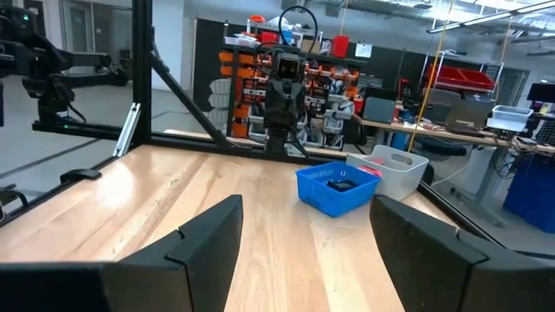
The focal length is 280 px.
Question: Which object, point (526,16) or point (9,25), has more distance to the camera?
Answer: point (526,16)

Question: Point (445,13) closer than the tray at (334,198)?
Answer: no

Question: farther from camera: point (538,60) or point (538,198)?
Answer: point (538,60)

Question: how far the tray at (334,198) from point (538,198)
Answer: about 10.5 feet

Question: Where along the depth axis is point (56,62), counting from the camera?
Answer: about 2.1 feet

Question: From the camera, how far is point (225,80)?
Answer: about 9.2 feet

Question: So how far is point (9,25) from point (445,13)?
Answer: about 18.4 feet

